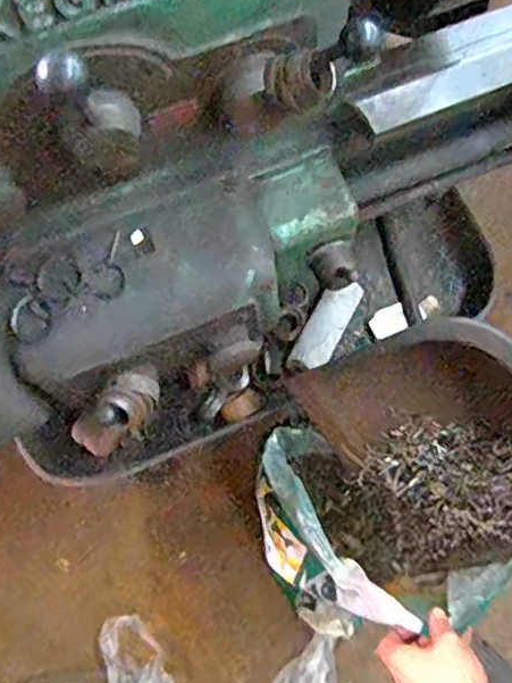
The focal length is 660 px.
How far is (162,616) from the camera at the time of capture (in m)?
1.162

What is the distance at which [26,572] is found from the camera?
121.1cm

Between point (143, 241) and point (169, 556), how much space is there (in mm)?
711

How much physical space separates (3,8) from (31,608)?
1.073 meters

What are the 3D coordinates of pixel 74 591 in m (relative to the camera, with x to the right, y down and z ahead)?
(-0.309, 0.418, 1.188)

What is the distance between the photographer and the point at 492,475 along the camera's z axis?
0.708 metres

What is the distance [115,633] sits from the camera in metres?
1.157

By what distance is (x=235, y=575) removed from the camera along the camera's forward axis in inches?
46.55

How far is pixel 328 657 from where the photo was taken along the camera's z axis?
3.769ft

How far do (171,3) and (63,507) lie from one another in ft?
3.218

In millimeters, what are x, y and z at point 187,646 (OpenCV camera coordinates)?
(-111, 493, 1156)

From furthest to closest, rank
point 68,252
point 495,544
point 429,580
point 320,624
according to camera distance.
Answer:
point 320,624 > point 429,580 > point 495,544 > point 68,252

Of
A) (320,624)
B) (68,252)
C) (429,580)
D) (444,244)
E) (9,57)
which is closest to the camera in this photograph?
(9,57)

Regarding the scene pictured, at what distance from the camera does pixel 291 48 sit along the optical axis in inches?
19.48

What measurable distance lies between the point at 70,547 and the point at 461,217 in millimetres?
852

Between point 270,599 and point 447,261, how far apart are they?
0.651 metres

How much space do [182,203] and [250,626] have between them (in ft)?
2.642

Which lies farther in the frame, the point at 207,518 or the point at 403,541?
the point at 207,518

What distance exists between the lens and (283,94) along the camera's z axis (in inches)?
20.26

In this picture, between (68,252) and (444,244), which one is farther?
(444,244)

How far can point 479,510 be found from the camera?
71.6 cm

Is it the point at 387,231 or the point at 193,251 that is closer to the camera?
the point at 193,251

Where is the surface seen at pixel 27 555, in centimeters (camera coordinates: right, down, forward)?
(-39.9, 36.7, 121.4)
